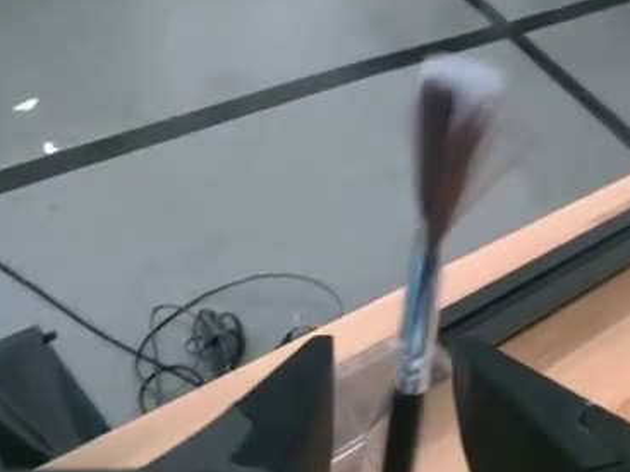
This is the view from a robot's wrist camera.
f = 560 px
**Find the distance between the point at <38, 320> and the brush at <426, 325>.
a) 79.7 centimetres
b) 54.5 centimetres
c) 116.7 centimetres
d) 37.2 centimetres**
c

**For this image, determine the depth of the brush at <426, 325>.
a) 16.5 centimetres
b) 8.4 centimetres
c) 11.7 centimetres
d) 6.0 centimetres**
c

**Guess how far the point at <405, 371> is from the lens.
a) 19.1 centimetres
b) 12.0 centimetres**
b

